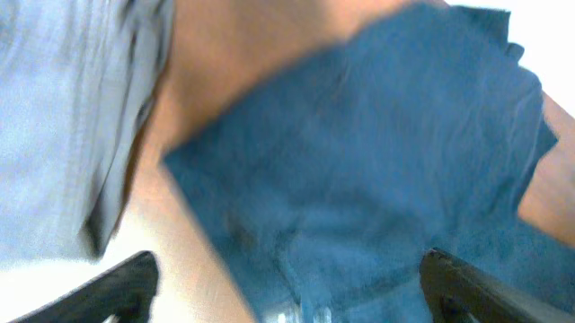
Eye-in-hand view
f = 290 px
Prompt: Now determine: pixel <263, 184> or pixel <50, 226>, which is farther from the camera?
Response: Looking at pixel <263, 184> and pixel <50, 226>, the one further back is pixel <263, 184>.

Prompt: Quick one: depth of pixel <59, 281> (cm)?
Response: From the lens, pixel <59, 281> is about 20.9 centimeters away.

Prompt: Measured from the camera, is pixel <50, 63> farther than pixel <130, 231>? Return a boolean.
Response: false

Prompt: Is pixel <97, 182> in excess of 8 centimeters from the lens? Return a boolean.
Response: true

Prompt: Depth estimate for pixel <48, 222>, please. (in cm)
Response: The depth at pixel <48, 222> is 17.2 centimeters.

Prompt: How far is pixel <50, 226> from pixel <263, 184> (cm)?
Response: Pixel <50, 226> and pixel <263, 184> are 15.4 centimeters apart.

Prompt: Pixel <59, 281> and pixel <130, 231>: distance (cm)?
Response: From pixel <59, 281> to pixel <130, 231> it is 5.6 centimeters.

